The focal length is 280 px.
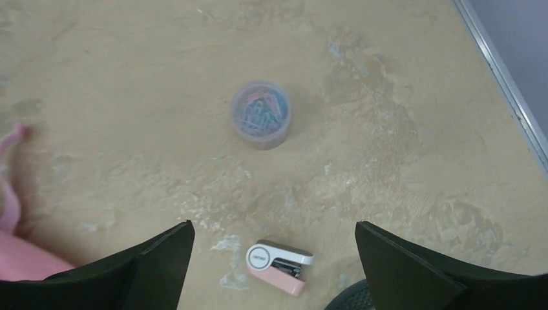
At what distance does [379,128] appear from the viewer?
0.315 metres

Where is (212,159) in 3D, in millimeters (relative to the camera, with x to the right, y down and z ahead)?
(-74, 1, 315)

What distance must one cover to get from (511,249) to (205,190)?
33.2 cm

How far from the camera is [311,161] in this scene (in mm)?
312

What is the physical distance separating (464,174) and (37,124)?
49.4 cm

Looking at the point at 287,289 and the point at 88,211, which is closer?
the point at 287,289

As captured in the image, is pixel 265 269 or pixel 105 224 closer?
pixel 265 269

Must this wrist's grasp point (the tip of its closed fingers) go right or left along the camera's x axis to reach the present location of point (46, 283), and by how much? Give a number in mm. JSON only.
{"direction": "left", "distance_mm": 44}

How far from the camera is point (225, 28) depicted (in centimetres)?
33.8

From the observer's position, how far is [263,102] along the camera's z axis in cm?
27.9

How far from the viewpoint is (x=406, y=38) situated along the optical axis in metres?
0.330

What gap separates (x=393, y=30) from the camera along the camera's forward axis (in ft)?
1.090

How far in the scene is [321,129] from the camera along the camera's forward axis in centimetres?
31.7

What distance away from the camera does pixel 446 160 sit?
0.307m

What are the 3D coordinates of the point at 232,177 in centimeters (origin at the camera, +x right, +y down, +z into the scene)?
(-5.1, 2.1, 31.2)

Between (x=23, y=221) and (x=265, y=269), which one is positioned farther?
(x=23, y=221)

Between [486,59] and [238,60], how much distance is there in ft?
0.964

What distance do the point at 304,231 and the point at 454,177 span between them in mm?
175

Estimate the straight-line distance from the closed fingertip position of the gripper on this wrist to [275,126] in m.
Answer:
0.138

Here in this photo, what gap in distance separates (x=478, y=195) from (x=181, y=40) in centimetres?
38.3

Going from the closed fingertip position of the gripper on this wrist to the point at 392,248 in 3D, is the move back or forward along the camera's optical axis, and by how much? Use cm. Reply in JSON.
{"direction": "back", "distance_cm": 4.5}

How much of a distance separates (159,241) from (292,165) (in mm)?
215

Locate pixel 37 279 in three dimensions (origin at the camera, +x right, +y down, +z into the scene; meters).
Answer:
(-0.214, 0.107, 0.246)

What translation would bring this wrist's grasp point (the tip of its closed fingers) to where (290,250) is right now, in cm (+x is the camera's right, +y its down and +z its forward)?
(1.4, 5.5, 13.2)

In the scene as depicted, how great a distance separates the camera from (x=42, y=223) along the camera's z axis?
310mm
